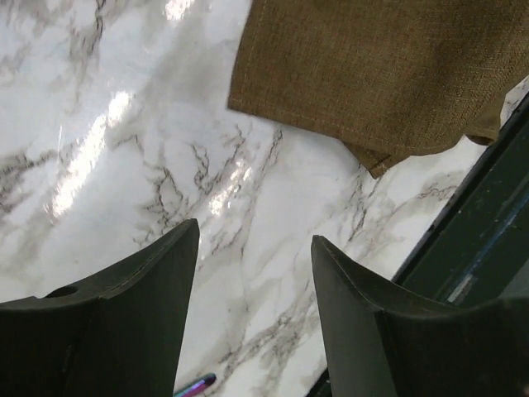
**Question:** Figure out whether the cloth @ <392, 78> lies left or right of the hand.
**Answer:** right

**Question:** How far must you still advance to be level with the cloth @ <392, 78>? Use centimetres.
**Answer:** 11.0 cm

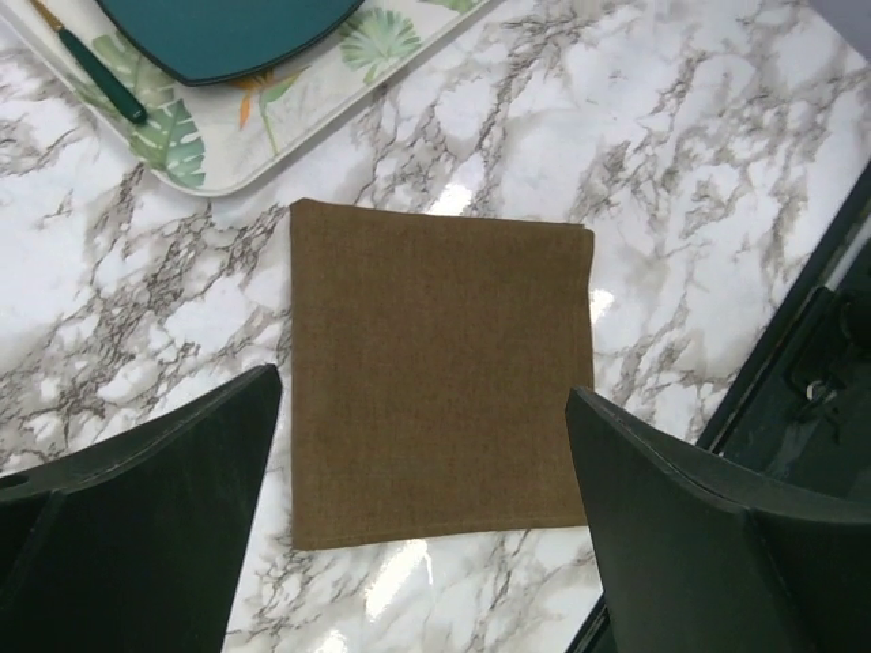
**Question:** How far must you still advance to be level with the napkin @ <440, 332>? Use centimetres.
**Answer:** 18.0 cm

